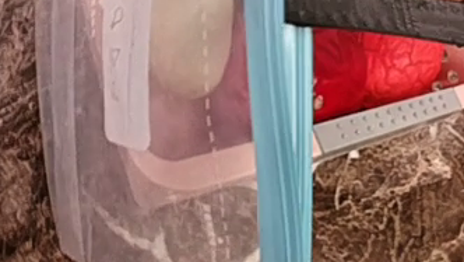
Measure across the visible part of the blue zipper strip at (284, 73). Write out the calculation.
Real size ~ 1.5 cm
Endpoints: (249, 73), (312, 73)
Apparent size = 312 - 249 = 63 px
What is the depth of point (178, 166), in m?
0.151
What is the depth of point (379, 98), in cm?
23.9
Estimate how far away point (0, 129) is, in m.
0.205
